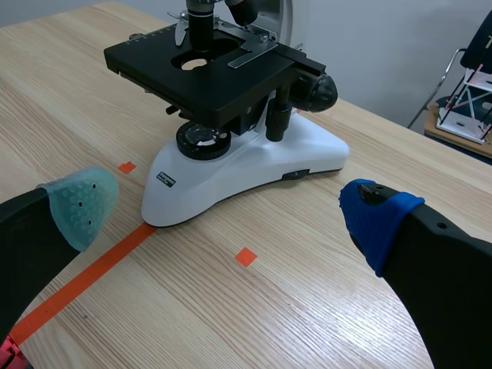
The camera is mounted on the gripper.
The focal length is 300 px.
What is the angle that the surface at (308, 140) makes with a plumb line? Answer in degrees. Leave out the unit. 71
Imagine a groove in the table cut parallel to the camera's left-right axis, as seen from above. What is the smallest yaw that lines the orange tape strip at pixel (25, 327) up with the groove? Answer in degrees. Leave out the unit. 53
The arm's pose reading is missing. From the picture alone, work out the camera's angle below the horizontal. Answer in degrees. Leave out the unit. 49
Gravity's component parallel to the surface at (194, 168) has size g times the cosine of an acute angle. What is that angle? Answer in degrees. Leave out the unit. 68
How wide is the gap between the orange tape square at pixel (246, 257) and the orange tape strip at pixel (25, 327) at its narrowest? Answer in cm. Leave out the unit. 10.4
